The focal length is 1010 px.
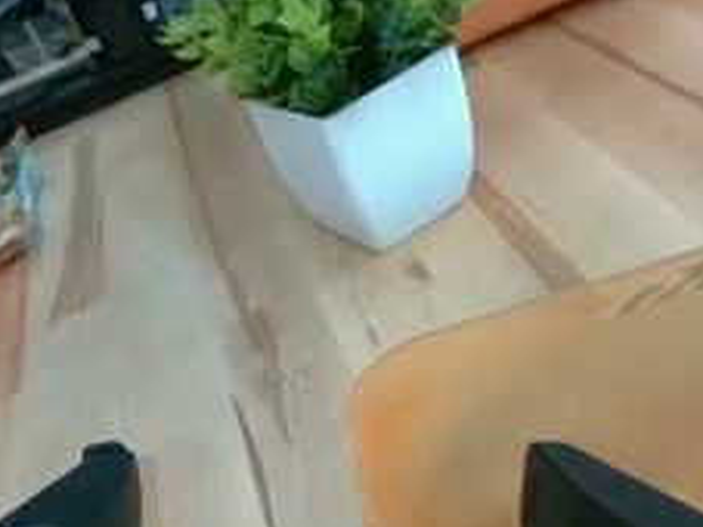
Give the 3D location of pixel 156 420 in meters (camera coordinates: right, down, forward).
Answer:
(-0.074, 0.059, 0.371)

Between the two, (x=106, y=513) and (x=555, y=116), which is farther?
(x=555, y=116)

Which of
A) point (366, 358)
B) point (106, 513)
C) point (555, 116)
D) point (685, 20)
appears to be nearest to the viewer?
point (106, 513)

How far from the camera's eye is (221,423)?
1.170ft

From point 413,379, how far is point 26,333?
0.936ft

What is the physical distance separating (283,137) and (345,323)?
0.08 metres

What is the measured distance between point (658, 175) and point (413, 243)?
3.81 inches

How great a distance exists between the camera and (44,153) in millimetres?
673

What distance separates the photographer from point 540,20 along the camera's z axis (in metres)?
0.57

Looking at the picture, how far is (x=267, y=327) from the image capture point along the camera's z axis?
1.314 feet

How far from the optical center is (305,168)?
0.41 m

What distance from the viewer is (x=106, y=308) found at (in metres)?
0.46

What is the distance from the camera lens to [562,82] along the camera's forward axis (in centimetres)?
49.7

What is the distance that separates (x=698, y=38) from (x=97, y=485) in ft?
1.50

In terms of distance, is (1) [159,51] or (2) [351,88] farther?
(1) [159,51]

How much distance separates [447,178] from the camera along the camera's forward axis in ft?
1.38

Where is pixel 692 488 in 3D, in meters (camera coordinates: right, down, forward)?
(0.083, 0.056, 0.254)

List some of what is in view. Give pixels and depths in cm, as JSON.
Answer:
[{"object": "pale orange tray", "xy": [633, 395], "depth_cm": 24.3}]
